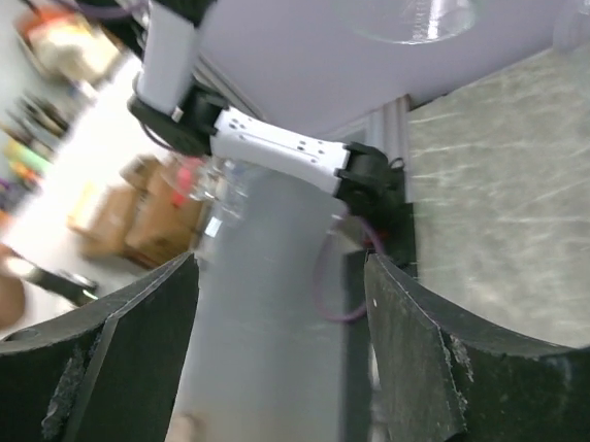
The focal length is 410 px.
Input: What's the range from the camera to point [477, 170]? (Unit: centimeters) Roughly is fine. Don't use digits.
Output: sixty-two centimetres
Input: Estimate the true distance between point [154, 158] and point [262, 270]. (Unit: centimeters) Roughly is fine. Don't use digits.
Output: one hundred seventy-nine centimetres
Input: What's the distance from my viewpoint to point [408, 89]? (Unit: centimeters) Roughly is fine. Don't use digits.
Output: eighty-one centimetres
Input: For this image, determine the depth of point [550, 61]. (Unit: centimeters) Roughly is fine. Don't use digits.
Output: sixty-five centimetres
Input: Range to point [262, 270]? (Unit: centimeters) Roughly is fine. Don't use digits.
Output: eighty-one centimetres
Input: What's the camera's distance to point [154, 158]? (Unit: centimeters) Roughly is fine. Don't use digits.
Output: two hundred thirty-five centimetres
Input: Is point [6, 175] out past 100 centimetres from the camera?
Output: yes
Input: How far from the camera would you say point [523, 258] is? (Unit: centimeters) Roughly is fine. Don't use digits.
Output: fifty-one centimetres
